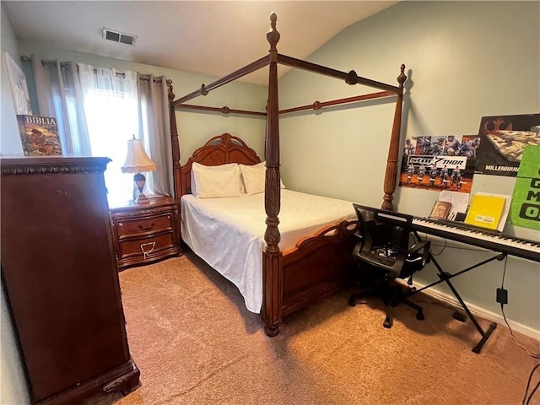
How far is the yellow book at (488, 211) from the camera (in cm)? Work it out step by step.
Endpoints: (490, 194), (480, 227)
Real span ~ 25.8 cm
Span in pixels = sqrt((490 - 480)**2 + (227 - 194)**2) = 34 px
Focal length ~ 250 px
Distance = focal length * real span / span in pixels = 250 * 25.8 / 34 = 189.7 cm
